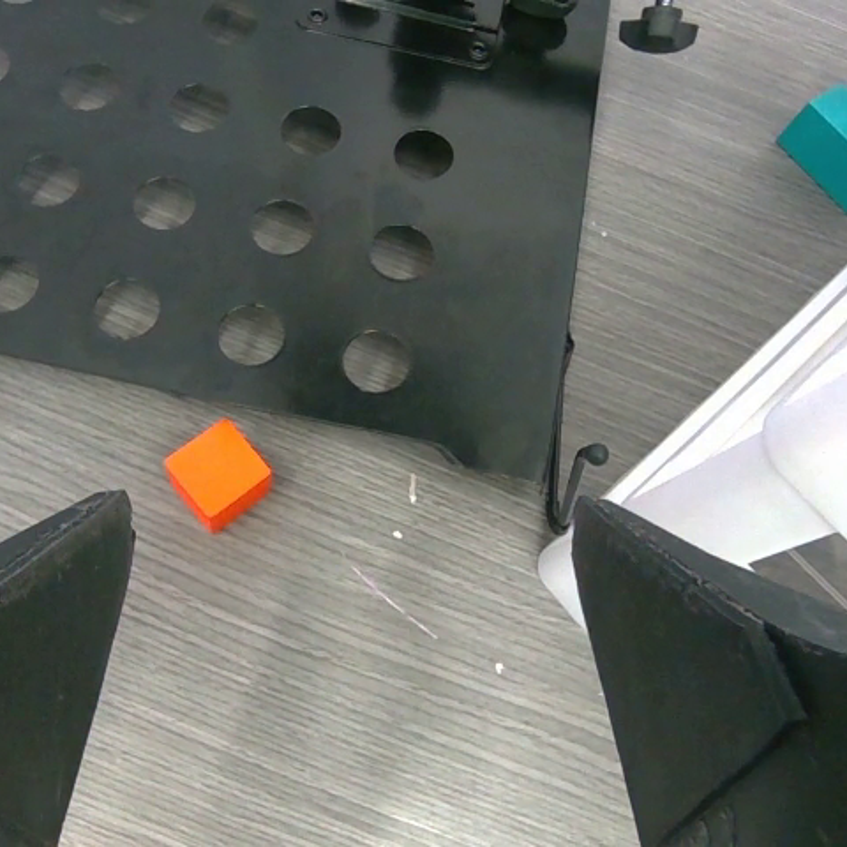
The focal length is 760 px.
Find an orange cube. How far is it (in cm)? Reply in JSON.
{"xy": [216, 468], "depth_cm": 24.0}
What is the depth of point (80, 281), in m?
0.28
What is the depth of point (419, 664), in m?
0.25
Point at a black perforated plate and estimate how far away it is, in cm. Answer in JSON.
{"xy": [189, 198], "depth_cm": 29.7}
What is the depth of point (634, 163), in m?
0.34
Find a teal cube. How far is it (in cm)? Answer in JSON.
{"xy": [839, 140], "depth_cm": 33.1}
